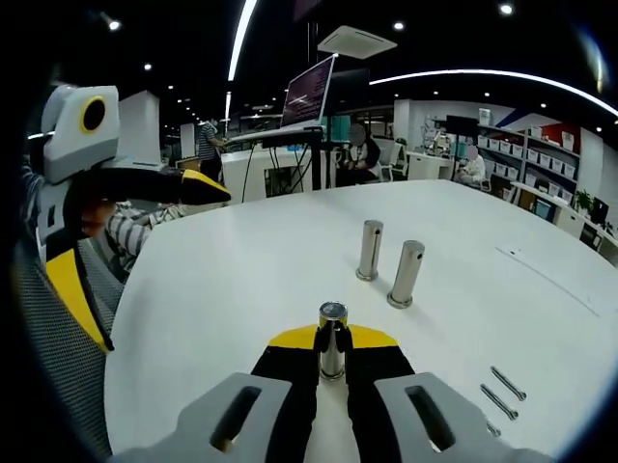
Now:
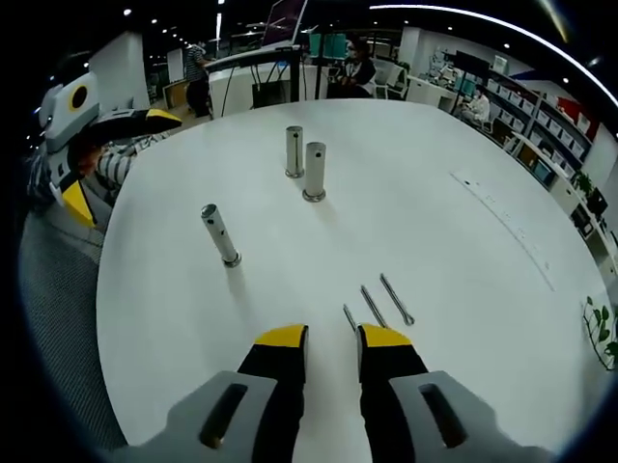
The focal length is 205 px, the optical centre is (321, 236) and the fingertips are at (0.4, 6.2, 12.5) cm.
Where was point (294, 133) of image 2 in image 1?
[375, 229]
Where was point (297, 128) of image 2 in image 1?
[377, 224]
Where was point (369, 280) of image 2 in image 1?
[484, 376]
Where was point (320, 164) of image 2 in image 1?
[417, 266]
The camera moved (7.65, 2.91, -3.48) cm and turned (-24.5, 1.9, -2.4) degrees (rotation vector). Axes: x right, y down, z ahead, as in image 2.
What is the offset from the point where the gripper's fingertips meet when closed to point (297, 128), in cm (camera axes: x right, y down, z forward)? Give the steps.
Match in image 1: (377, 224)
Lens distortion: small
With the camera's turn undone = (377, 224) rotated by (24.5, -1.9, 2.4) degrees = (379, 131)
Disparity in x = 379 − 297 = 82 px
Pixels from centre = 379 − 321 = 58 px
Depth = (focal length × move right − pixels from centre × move ahead) ÷ disparity = (205 × 7.65 − 58 × (-3.48)) ÷ 82 = (1568.25 − (-201.84)) ÷ 82 = 1770.09 ÷ 82 = 21.6 cm
Right of the camera ≈ -2.8 cm
Down from the camera ≈ -12.6 cm
Offset = (right, down, depth) − fingertips = (-2.8, -12.6, 21.6) − (0.4, 6.2, 12.5) = (-3.2, -18.8, 9.1) cm
Between the fingers? no
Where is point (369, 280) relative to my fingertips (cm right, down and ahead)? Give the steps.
Match in image 1: (484, 376)
Lens distortion: too large to triangulate
Depth by eye ≈ 16.8 cm
Right of the camera = (x − centre x) × depth ÷ focal length = (369 − 321) × 16.8 ÷ 205 = 3.9 cm
Down from the camera = (y − centre y) × depth ÷ focal length = (280 − 236) × 16.8 ÷ 205 = 3.6 cm
Offset = (right, down, depth) − fingertips = (3.9, 3.6, 16.8) − (0.4, 6.2, 12.5) = (3.5, -2.6, 4.3) cm
Between the fingers? no
